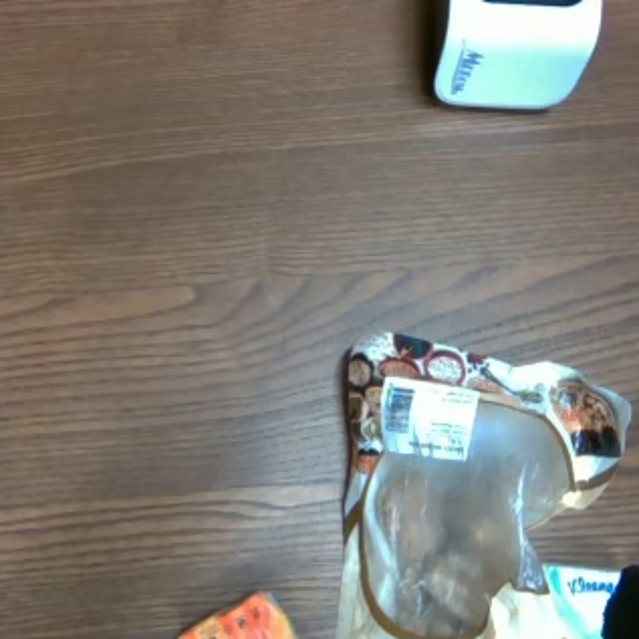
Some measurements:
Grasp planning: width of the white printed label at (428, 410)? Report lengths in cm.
About 4.6 cm
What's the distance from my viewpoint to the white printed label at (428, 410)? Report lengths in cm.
About 32.5 cm
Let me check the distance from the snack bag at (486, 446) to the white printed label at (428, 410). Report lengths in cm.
About 3.3 cm
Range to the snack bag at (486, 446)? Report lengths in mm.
About 312 mm
